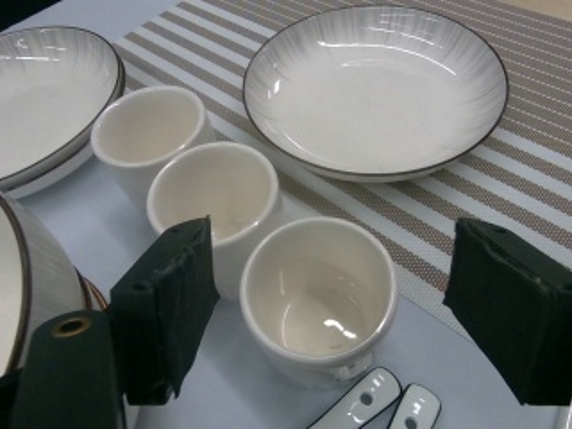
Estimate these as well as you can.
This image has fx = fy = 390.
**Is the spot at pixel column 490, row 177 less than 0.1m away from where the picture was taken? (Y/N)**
N

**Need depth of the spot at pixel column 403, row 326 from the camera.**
About 20.7cm.

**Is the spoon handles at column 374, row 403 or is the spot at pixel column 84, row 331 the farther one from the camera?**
The spoon handles at column 374, row 403, it's more distant.

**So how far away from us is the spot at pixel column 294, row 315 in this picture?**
Depth: 20.8cm.

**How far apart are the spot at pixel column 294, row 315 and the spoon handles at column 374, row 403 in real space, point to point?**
I'd say 5.8cm.

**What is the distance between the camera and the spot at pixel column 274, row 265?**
It's roughly 17.4cm from the lens.

